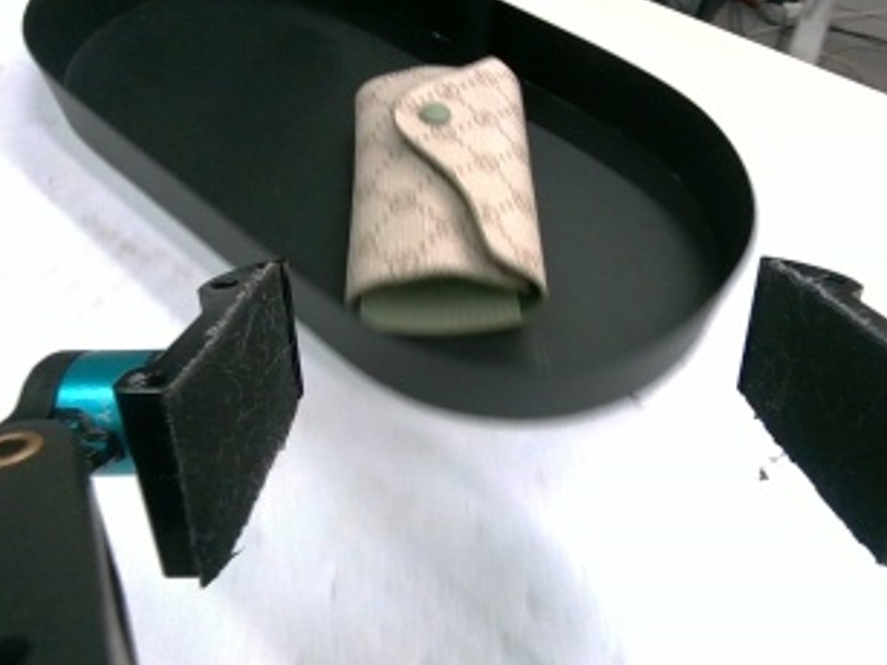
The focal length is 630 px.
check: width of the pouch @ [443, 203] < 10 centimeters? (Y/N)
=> Y
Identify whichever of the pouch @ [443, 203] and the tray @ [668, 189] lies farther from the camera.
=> tray
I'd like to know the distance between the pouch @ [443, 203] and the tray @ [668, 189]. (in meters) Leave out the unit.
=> 0.098
